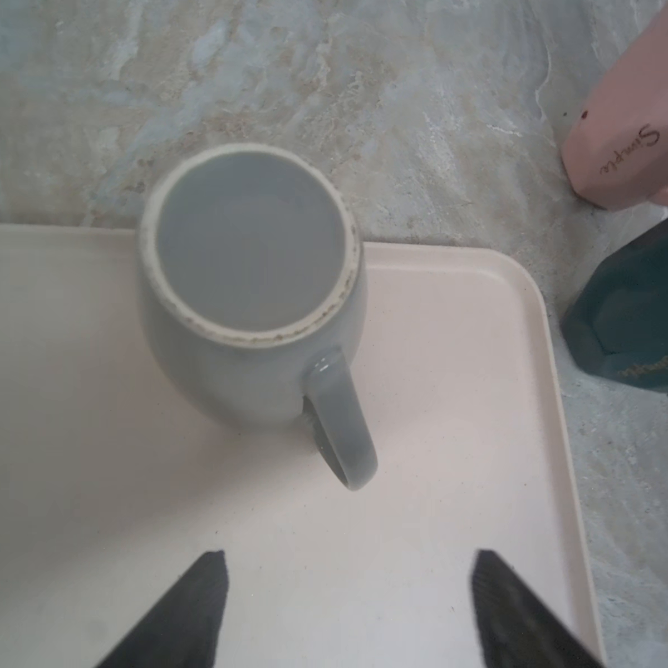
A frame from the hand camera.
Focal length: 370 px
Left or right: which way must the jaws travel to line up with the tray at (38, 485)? left
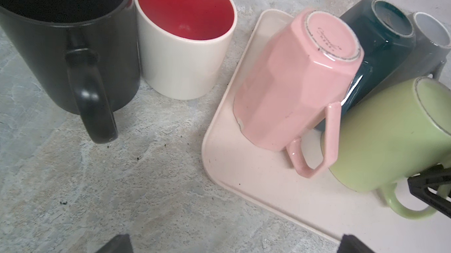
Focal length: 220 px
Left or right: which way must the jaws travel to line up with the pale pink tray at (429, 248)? right
